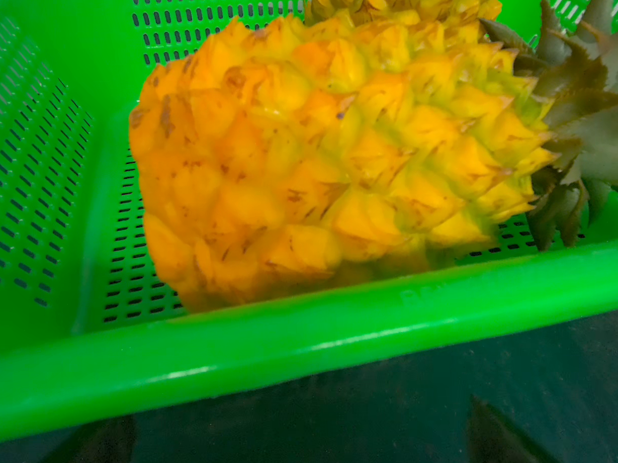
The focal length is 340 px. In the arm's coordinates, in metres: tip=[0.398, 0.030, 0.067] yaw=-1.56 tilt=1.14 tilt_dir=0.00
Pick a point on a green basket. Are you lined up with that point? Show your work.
Green basket: pixel (292, 340)
Where the gripper would land, going straight down: (298, 420)
Gap right in the image ≈ -0.002 m
Gap up in the image ≈ 0.008 m
Image right, in the arm's axes = (cos(yaw), sin(yaw)) = (cos(-1.56), sin(-1.56)) = (0.011, -1.000)
Image up, in the arm's axes = (-sin(yaw), cos(yaw)) = (1.000, 0.011)
Move = gap right × image right + gap up × image up = -0.002 × (0.011, -1.000) + 0.008 × (1.000, 0.011) = (0.008, 0.002) m
New position = tip + move = (0.398, 0.030) + (0.008, 0.002) = (0.406, 0.032) m
Distance to move = √(0.008² + 0.002²) = 0.008 m
Lined up (within 0.02 m)? 0.008 < 0.02, so yes
